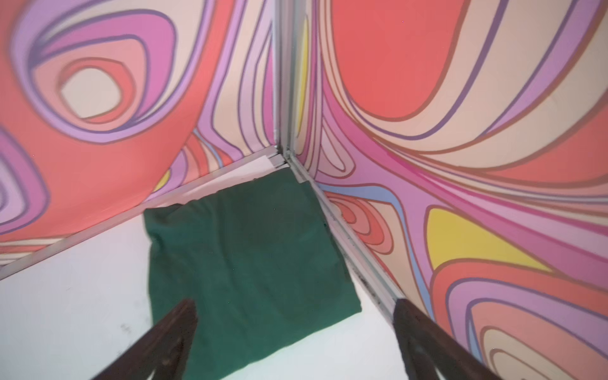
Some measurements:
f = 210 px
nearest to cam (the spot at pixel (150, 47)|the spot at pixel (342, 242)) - The spot at pixel (150, 47).
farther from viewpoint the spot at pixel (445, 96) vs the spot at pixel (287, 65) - The spot at pixel (287, 65).
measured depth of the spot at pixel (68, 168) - 297 mm.
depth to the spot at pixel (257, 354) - 257 mm.
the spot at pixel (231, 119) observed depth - 389 mm.
